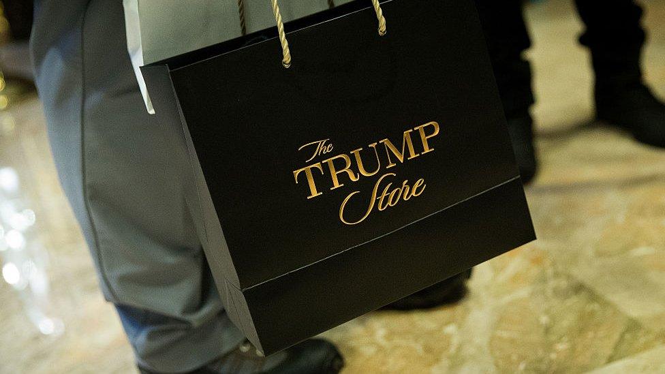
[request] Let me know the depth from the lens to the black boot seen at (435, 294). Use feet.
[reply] 4.2
